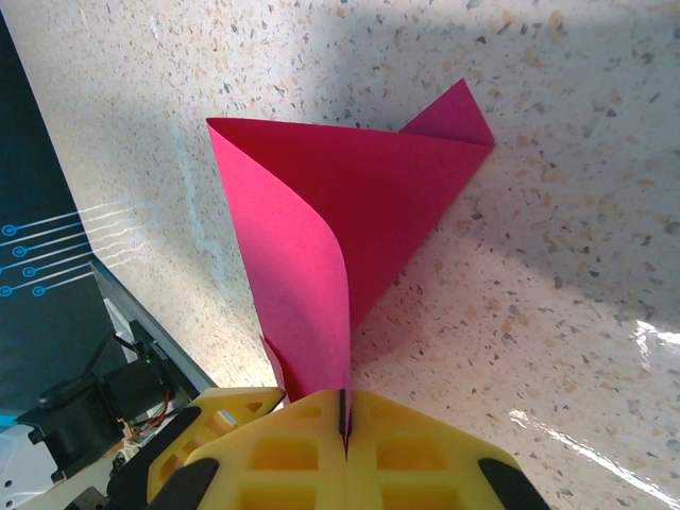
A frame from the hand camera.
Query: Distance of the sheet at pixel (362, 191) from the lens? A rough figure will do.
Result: 10 cm
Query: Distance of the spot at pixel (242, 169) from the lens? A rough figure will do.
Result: 11 cm
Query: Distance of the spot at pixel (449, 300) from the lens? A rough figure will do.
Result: 13 cm
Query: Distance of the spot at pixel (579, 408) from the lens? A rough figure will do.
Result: 11 cm
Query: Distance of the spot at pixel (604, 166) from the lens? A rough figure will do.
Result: 9 cm
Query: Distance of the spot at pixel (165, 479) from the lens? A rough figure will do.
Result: 15 cm
